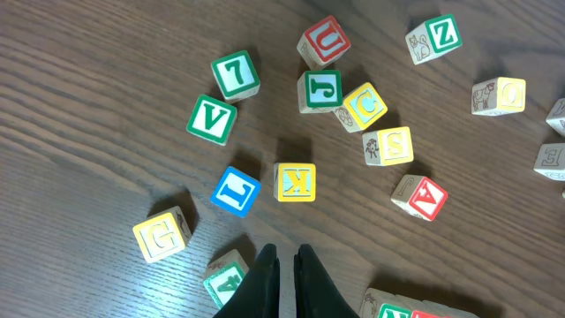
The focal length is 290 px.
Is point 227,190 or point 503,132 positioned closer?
point 227,190

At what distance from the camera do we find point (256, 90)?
0.235 m

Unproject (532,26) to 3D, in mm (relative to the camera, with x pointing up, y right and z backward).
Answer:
(139, 259, -296)

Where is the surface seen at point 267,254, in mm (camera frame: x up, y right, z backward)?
(-28, -5, -83)

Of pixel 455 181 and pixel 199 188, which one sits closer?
pixel 199 188

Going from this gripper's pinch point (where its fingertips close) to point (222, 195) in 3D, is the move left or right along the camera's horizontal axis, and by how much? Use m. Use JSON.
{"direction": "left", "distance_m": 0.047}

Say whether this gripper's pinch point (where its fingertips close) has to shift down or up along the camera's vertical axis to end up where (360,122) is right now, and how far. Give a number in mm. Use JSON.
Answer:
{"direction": "up", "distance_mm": 64}

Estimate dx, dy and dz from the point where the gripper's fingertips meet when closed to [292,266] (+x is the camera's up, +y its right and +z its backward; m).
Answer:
(-0.062, 0.008, -0.162)

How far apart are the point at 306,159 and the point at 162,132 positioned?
125mm

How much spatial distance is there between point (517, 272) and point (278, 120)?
0.293 meters

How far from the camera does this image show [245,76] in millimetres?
220

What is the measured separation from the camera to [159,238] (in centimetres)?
21.0

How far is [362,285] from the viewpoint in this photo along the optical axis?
268 mm

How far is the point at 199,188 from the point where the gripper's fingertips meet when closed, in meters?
0.165

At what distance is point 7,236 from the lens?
22.1 cm

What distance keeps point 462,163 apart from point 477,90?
0.240ft

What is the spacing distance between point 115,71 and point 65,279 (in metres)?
0.172

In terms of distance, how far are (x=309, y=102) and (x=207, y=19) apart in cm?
11.5

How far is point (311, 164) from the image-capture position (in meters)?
0.229

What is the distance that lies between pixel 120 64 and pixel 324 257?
9.49 inches

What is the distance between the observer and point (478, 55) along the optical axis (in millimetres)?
286

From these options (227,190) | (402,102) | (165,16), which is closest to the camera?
(227,190)

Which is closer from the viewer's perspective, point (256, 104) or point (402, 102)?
point (256, 104)

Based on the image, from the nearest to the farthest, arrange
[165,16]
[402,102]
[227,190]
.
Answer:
1. [227,190]
2. [165,16]
3. [402,102]

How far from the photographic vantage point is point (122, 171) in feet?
0.769

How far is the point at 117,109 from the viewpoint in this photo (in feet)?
0.766

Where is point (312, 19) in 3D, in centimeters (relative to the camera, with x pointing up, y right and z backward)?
(12.7, 2.6, -26.0)
